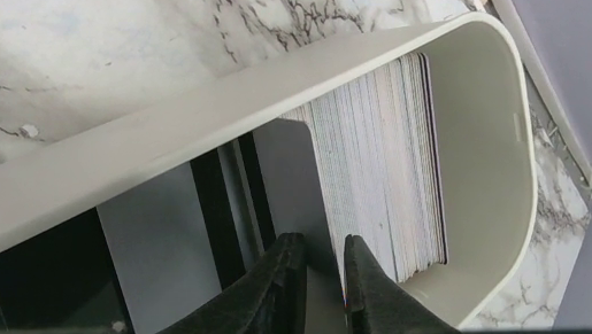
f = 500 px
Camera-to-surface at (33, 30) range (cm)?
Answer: 15.5cm.
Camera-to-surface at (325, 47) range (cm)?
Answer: 18.9cm.
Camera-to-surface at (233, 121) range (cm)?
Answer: 10.9cm.
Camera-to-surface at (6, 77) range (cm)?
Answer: 15.2cm.
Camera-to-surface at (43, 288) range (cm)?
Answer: 15.2cm.
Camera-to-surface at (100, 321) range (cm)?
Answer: 16.3cm.
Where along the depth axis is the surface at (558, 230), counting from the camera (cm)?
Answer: 38.7cm.
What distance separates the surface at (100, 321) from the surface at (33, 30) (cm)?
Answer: 9.1cm.
